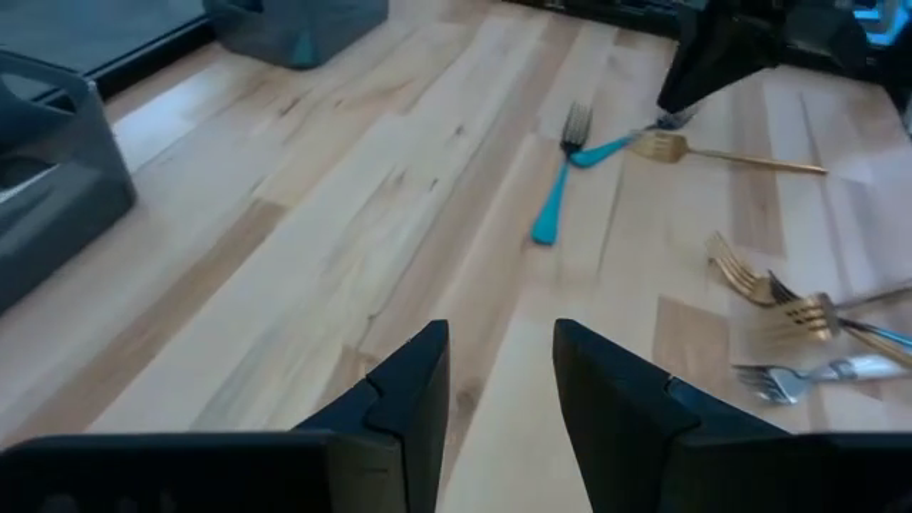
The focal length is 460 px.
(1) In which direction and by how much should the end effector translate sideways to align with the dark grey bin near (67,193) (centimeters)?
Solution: left: 24.6
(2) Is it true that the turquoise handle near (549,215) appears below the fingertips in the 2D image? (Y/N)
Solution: N.
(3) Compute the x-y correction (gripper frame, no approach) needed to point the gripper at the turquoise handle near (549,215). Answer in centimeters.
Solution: right: 5.6 / down: 3.2
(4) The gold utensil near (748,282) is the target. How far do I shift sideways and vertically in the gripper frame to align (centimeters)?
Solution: right: 19.0 / down: 6.8
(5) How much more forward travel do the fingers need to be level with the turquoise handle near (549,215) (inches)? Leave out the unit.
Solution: 9.6
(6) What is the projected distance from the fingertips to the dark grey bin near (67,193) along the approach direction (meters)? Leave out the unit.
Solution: 0.174
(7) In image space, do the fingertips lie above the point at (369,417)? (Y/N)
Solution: Y.
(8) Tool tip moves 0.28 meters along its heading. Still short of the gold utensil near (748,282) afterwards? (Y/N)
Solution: N.
